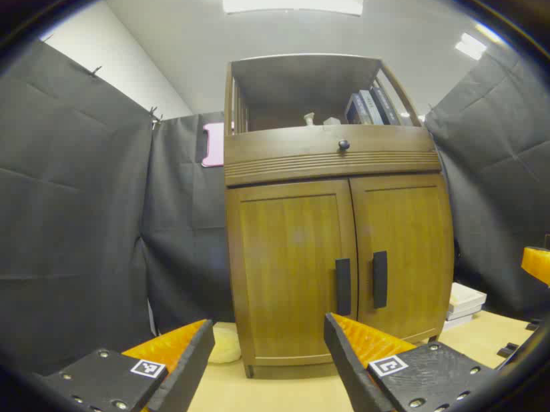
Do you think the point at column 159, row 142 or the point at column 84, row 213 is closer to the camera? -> point at column 84, row 213
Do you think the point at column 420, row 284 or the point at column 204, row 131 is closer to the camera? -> point at column 420, row 284
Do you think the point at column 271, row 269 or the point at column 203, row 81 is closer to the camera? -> point at column 271, row 269
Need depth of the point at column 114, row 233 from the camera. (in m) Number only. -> 0.813
